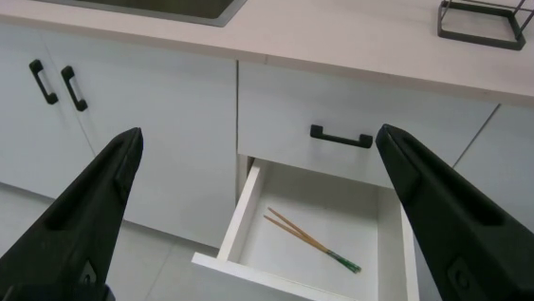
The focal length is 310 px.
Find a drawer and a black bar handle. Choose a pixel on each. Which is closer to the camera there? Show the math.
Drawer: at (345, 210), depth ≈ 75.3 cm
Black bar handle: at (35, 65), depth ≈ 62.6 cm
Depths: 62.6 < 75.3
Closer: black bar handle
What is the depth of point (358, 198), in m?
0.776
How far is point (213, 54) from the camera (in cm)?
48.3
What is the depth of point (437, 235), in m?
0.094
